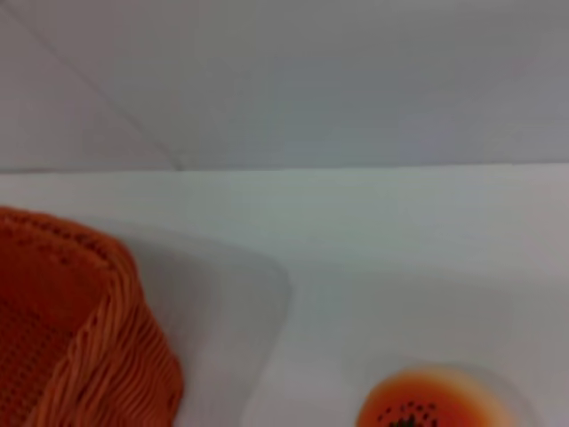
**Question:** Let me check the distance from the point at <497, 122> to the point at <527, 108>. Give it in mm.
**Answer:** About 16 mm.

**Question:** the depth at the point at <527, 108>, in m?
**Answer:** About 0.250 m.

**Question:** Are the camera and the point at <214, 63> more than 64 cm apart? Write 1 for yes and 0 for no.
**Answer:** 0

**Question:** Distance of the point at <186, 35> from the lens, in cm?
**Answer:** About 26.6 cm.

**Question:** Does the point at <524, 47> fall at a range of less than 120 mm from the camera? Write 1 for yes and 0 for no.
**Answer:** 0

